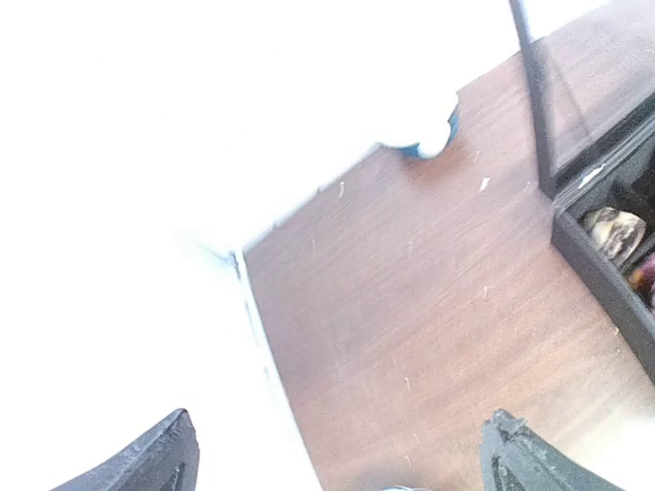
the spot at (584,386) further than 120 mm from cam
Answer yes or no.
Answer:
yes
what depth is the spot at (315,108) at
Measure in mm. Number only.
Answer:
467
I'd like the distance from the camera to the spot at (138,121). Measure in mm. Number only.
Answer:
380
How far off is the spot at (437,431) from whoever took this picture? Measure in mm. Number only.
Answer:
309
